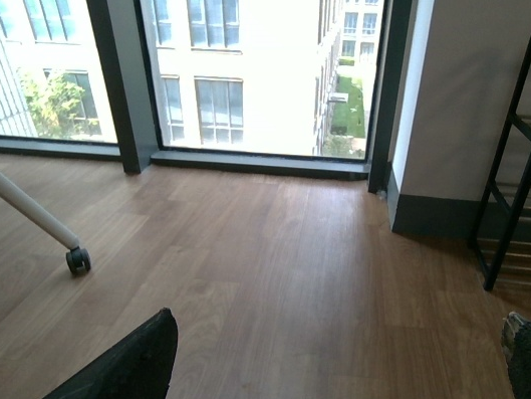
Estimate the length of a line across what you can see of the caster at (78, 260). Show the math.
Physical size: about 5.7 cm
Edge pixels: (74, 248), (82, 272)
Apparent size = sqrt((82 - 74)^2 + (272 - 248)^2) = 25 px
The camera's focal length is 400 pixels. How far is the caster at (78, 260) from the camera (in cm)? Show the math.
Distance = focal length * physical size / apparent size = 400 * 5.7 / 25 = 91.2 cm
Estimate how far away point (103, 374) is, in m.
0.073
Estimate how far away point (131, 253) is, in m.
0.980
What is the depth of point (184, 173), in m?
1.434
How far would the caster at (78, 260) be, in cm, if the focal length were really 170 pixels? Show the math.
Distance = focal length * physical size / apparent size = 170 * 5.7 / 25 = 38.8 cm
